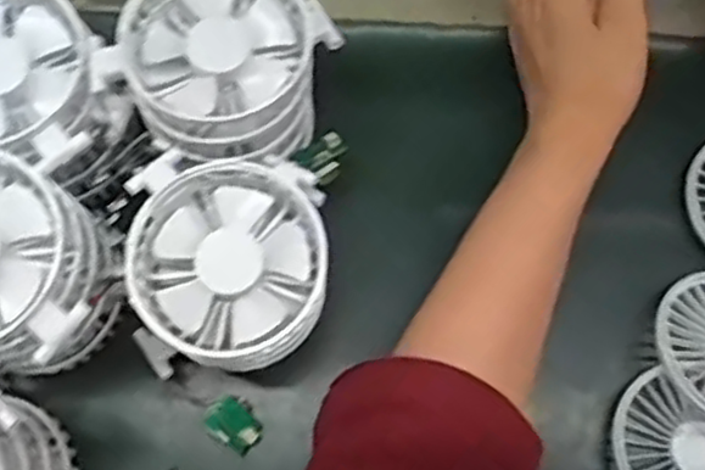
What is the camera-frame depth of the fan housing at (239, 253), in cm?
39.6
